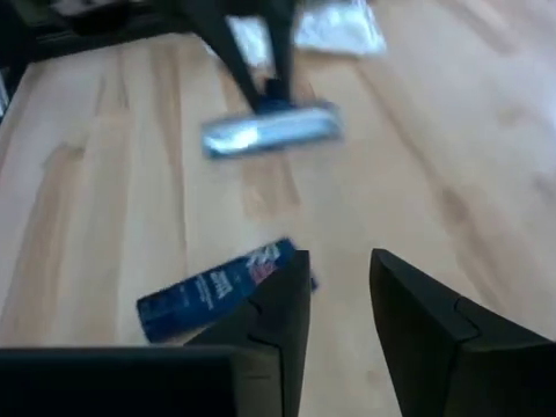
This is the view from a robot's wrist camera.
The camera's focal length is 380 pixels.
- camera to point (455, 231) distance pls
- It's 9.6 inches away.
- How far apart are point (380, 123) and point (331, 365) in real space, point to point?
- About 8.2 inches apart.
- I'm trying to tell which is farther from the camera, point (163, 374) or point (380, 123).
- Point (380, 123) lies farther out.
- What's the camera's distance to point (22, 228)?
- I'd estimate 12.2 inches.
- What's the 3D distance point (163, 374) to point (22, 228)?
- roughly 13.1 inches
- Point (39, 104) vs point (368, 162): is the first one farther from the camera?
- yes
